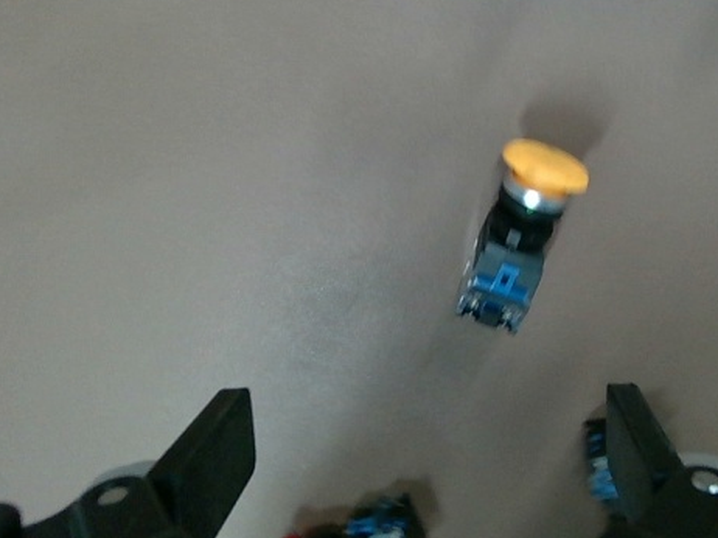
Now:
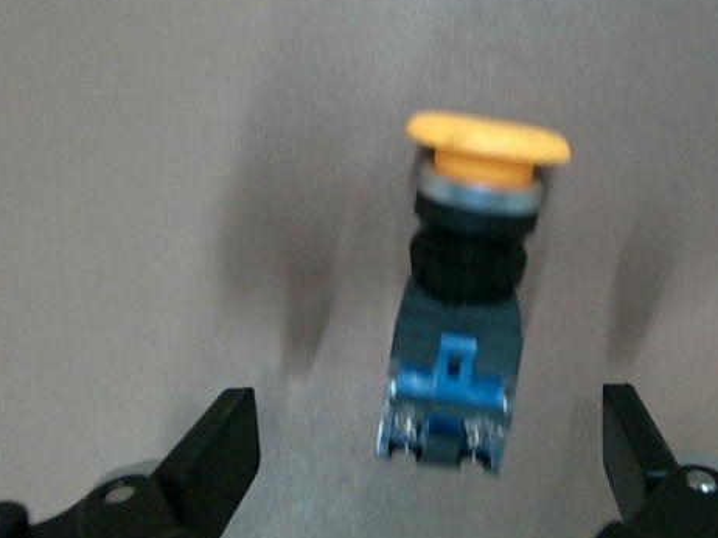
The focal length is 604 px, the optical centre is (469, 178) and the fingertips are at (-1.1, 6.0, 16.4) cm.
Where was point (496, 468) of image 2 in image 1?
[514, 332]
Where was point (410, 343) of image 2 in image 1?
[484, 264]
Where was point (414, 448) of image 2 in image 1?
[474, 313]
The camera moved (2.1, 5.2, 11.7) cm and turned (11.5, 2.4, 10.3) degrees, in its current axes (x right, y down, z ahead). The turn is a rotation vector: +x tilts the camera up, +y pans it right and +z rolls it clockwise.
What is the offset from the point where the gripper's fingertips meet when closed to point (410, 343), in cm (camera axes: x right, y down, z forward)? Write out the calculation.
In image 1: (484, 264)
Lens distortion: small
Corrected for the turn = (484, 264) rotated by (-11.5, -2.4, -10.3) degrees = (486, 390)
Parallax in x = 486 - 410 = 76 px
Pixels from centre = 486 - 469 = 17 px
Depth = (focal length * move right - pixels from centre * move ahead) / parallax = (604 * 2.1 - 17 * 11.7) / 76 = (1268.4 - 198.9) / 76 = 1069.5 / 76 = 14.1 cm
Right of the camera = (x - centre x) * depth / focal length = (410 - 469) * 14.1 / 604 = -1.4 cm
Down from the camera = (y - centre y) * depth / focal length = (343 - 178) * 14.1 / 604 = 3.9 cm
From the fingertips = (right, down, depth) - fingertips = (-1.4, 3.9, 14.1) - (-1.1, 6.0, 16.4) = (-0.3, -2.1, -2.3) cm
If I closed now, would that point be between the fingertips? no
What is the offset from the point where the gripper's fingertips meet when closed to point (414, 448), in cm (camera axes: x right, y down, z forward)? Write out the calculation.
In image 1: (474, 313)
Lens distortion: small
Corrected for the turn = (474, 313) rotated by (-11.5, -2.4, -10.3) degrees = (485, 446)
Parallax in x = 485 - 414 = 71 px
Pixels from centre = 485 - 469 = 16 px
Depth = (focal length * move right - pixels from centre * move ahead) / parallax = (604 * 2.1 - 16 * 11.7) / 71 = (1268.4 - 187.2) / 71 = 1081.2 / 71 = 15.2 cm
Right of the camera = (x - centre x) * depth / focal length = (414 - 469) * 15.2 / 604 = -1.4 cm
Down from the camera = (y - centre y) * depth / focal length = (448 - 178) * 15.2 / 604 = 6.8 cm
From the fingertips = (right, down, depth) - fingertips = (-1.4, 6.8, 15.2) - (-1.1, 6.0, 16.4) = (-0.3, 0.8, -1.2) cm
If I closed now, would that point be between the fingertips? yes
